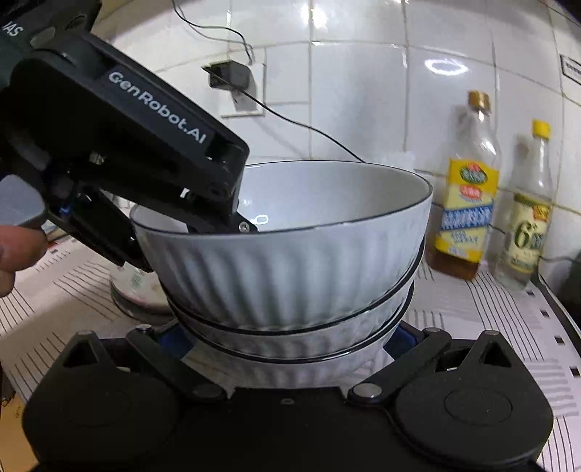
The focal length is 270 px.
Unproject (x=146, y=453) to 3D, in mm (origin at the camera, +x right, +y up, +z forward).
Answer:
(-25, -37, 34)

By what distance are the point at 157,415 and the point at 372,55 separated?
1.515ft

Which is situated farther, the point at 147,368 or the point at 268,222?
the point at 268,222

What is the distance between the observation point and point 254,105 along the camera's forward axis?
16.28 inches

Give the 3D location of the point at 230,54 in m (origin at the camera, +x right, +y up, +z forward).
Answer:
(-0.099, 0.348, 0.385)

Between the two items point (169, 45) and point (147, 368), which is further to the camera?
point (169, 45)

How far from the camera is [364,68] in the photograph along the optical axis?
13.28 inches

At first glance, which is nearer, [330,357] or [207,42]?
[330,357]

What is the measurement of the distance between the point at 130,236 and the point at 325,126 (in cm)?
34.6

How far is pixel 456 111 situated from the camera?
31.5 centimetres

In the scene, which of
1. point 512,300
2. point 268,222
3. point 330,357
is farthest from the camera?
point 512,300

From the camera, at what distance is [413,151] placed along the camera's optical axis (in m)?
0.367

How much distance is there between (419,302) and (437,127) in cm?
26.2

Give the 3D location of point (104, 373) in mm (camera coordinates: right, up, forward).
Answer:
(-47, -32, 54)

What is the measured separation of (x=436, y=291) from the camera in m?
0.304

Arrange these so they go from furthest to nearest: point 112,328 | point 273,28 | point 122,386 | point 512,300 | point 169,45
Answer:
point 169,45 → point 273,28 → point 512,300 → point 112,328 → point 122,386

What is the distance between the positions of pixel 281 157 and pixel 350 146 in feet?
0.384

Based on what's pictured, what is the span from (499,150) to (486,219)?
0.327 feet

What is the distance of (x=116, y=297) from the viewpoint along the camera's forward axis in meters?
0.225

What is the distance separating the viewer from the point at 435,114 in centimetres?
33.0

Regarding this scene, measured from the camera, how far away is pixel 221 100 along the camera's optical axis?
424 mm

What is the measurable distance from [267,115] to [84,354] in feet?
1.435

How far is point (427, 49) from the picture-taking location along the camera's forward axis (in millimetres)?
289
